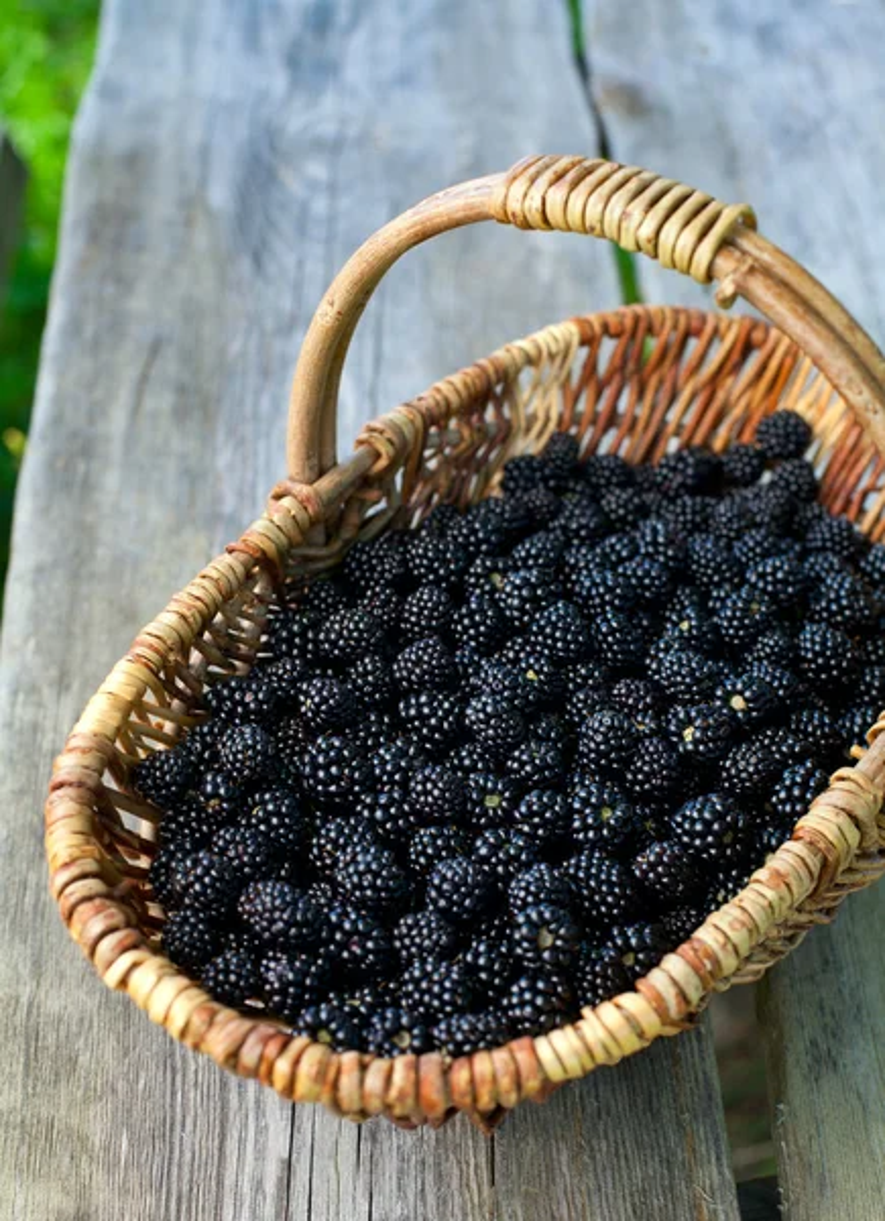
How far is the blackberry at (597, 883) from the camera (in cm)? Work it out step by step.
Endpoints: (586, 851), (621, 924)
True size ≈ 2.2 cm
Size in the image = sqrt((621 - 586)^2 + (924 - 851)^2) = 81 px
Focal length ≈ 3240 px
Depth = focal length * true size / size in the image = 3240 * 2.2 / 81 = 88.0 cm
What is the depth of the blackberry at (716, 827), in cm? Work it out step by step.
Endpoints: (670, 827), (752, 827)
True size ≈ 2.3 cm
Size in the image = 752 - 670 = 82 px
Depth = focal length * true size / size in the image = 3240 * 2.3 / 82 = 90.9 cm
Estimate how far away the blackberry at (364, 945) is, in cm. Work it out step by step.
Endpoints: (361, 910), (361, 980)
True size ≈ 1.9 cm
Size in the image = 980 - 910 = 70 px
Depth = focal length * true size / size in the image = 3240 * 1.9 / 70 = 87.9 cm
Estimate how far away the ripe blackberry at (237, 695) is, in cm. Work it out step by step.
Endpoints: (204, 698), (277, 698)
True size ≈ 2.1 cm
Size in the image = 277 - 204 = 73 px
Depth = focal length * true size / size in the image = 3240 * 2.1 / 73 = 93.2 cm
